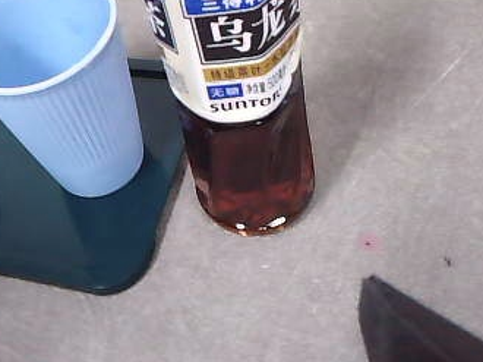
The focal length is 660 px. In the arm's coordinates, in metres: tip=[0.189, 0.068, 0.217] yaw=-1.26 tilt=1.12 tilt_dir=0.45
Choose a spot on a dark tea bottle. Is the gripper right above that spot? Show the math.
Dark tea bottle: pixel (229, 28)
Going straight down, the gripper lands: below the image
Gap right in the image ≈ 0.015 m
Gap up in the image ≈ 0.126 m
Image right, in the arm's axes = (cos(yaw), sin(yaw)) = (cos(-1.26), sin(-1.26)) = (0.306, -0.952)
Image up, in the arm's axes = (-sin(yaw), cos(yaw)) = (0.952, 0.306)
Move = gap right · image right + gap up · image up = 0.015 · (0.306, -0.952) + 0.126 · (0.952, 0.306) = (0.125, 0.024) m
New position = tip + move = (0.189, 0.068) + (0.125, 0.024) = (0.314, 0.092) m
Distance to move = √(0.125² + 0.024²) = 0.127 m
Lined up (within 0.02 m)? 0.127 ≥ 0.02, so no
